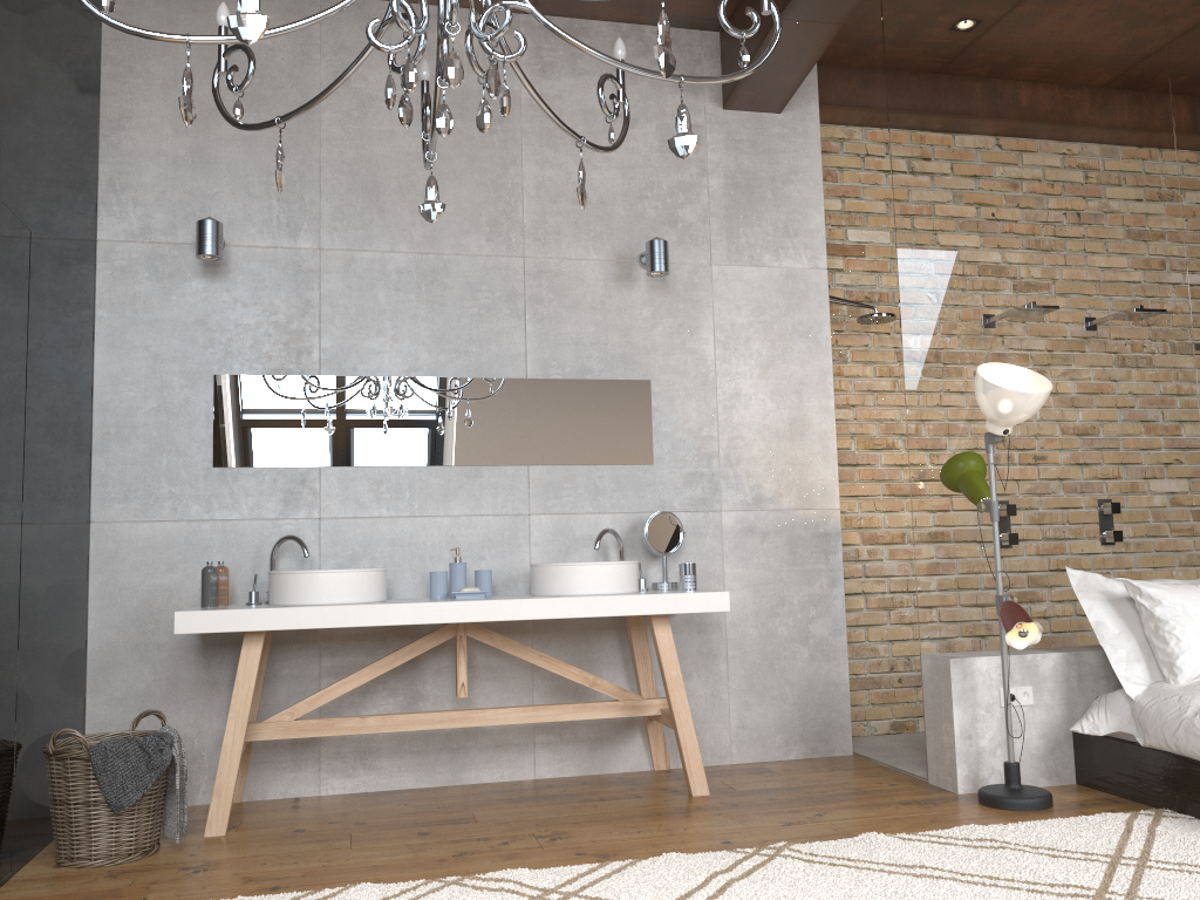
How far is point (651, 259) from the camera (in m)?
4.536
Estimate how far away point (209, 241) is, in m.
4.118
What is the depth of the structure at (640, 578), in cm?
438.2
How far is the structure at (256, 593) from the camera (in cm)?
407.2
